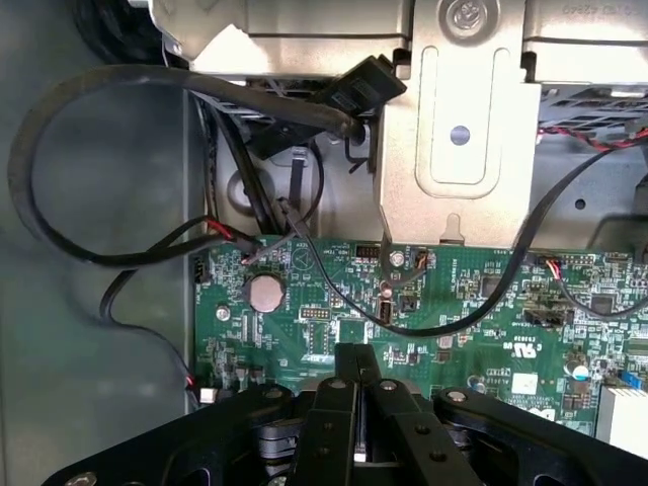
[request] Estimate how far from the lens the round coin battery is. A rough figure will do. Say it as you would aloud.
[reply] Twenty-two centimetres.
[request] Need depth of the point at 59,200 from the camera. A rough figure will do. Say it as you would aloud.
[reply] Twelve centimetres.
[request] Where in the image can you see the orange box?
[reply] No orange box in this image.
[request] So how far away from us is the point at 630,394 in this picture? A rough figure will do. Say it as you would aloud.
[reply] Twenty-one centimetres.
